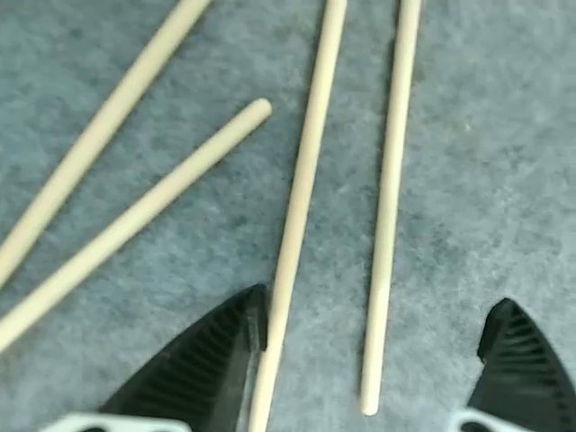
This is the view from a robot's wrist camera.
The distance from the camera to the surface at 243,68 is 124 millimeters.
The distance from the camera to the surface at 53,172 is 116 millimeters.
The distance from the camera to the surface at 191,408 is 83 millimeters.
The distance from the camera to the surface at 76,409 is 124 millimeters.
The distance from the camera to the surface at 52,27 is 113 millimeters.
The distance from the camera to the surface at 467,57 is 139 millimeters.
